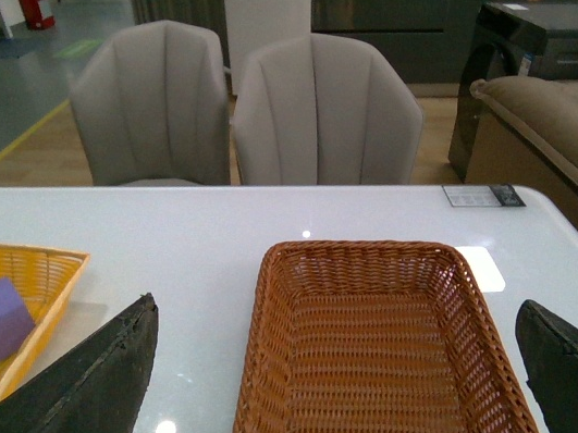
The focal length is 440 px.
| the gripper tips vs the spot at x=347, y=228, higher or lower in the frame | lower |
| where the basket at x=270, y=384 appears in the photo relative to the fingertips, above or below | below |
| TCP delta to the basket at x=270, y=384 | left 39 mm, down 276 mm and forward 199 mm |
